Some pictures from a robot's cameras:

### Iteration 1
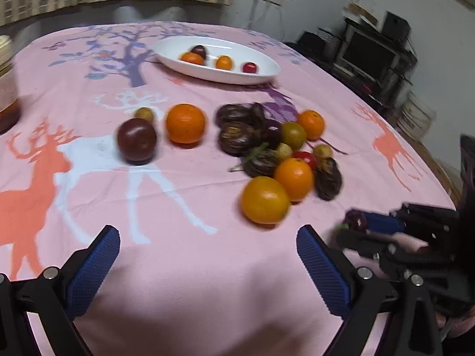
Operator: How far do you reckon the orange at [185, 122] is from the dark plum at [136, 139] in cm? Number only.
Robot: 5.1

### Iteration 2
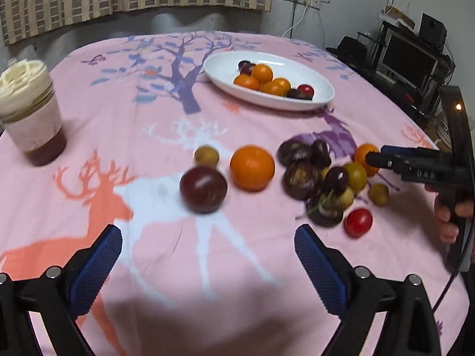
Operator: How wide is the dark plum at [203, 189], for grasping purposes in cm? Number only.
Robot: 4.1

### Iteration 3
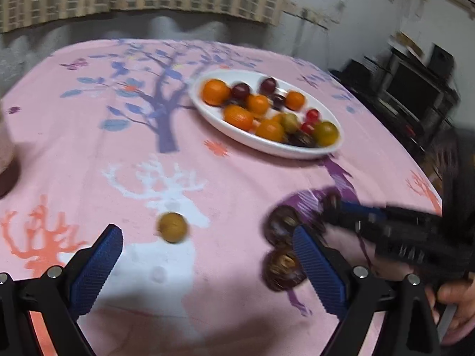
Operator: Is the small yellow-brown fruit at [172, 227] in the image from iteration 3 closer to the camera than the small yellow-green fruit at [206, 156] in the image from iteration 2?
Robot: Yes
